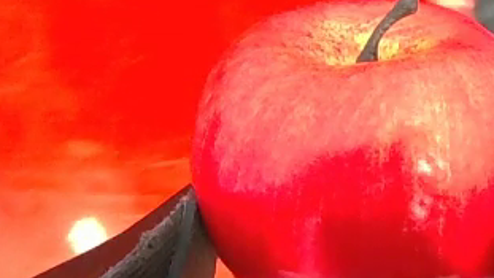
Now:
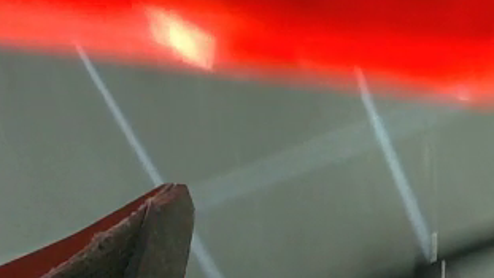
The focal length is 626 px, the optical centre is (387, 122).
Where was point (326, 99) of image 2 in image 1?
out of view
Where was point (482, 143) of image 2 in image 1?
out of view
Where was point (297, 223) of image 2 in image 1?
out of view
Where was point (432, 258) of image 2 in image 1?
out of view
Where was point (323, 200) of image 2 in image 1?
out of view
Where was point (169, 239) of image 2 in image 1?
on the gripper
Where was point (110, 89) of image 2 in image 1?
out of view
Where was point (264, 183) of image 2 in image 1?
out of view
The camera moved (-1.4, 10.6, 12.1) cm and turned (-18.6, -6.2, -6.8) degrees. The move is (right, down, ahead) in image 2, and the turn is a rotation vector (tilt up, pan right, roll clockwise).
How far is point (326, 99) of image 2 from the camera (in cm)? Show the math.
Same point in image 1: out of view, so can't triangulate
Depth by eye ≈ 27.5 cm
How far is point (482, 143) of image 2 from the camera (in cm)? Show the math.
Same point in image 1: out of view, so can't triangulate
Depth by eye ≈ 28.8 cm
